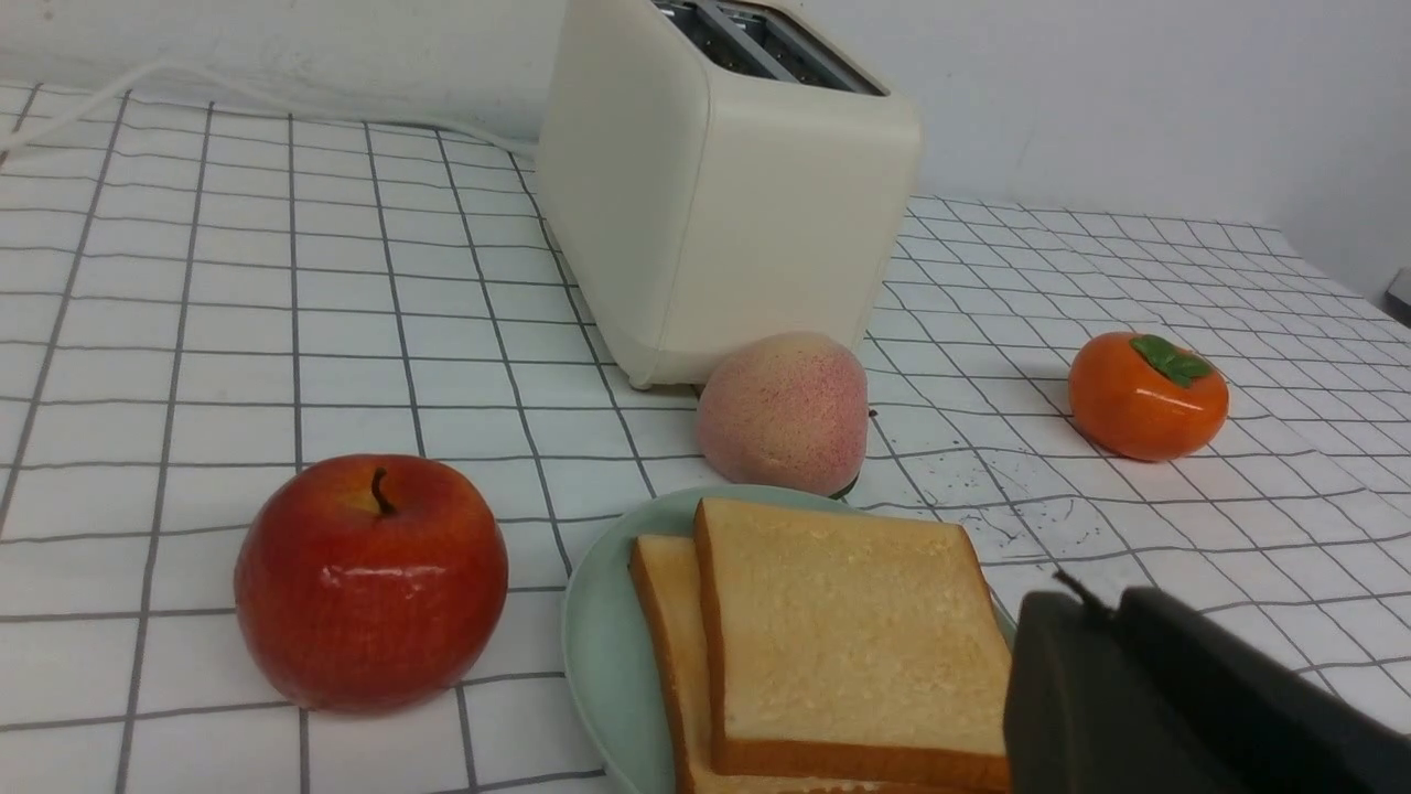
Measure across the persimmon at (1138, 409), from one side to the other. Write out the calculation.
Actual size: about 7.2 cm
Opposite edges: (1117, 453), (1172, 343)
Size in pixels = sqrt((1172 - 1117)^2 + (453 - 343)^2) = 123 px
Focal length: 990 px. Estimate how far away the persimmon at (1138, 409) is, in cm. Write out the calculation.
Depth = focal length * actual size / size in pixels = 990 * 7.2 / 123 = 58.0 cm
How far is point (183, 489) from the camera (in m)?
0.369
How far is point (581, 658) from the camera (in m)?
0.345
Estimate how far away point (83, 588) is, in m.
0.323
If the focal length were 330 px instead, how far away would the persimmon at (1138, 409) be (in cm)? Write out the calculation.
Depth = focal length * actual size / size in pixels = 330 * 7.2 / 123 = 19.3 cm
